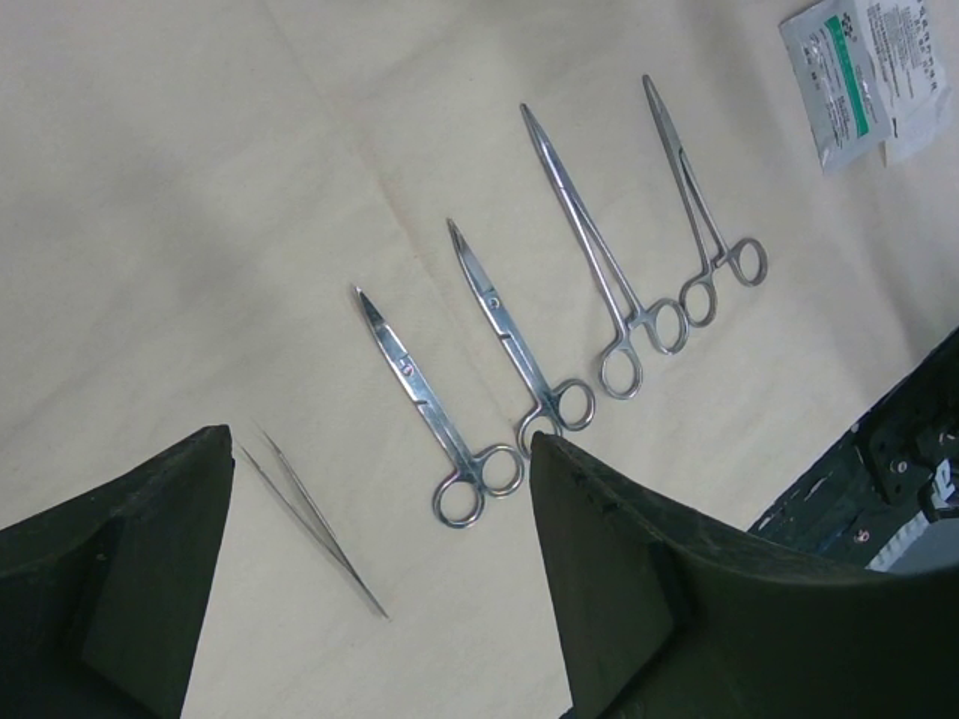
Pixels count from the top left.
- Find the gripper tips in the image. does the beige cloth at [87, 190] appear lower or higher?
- higher
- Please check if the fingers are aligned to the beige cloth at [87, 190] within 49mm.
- nope
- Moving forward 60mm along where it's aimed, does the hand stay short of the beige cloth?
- yep
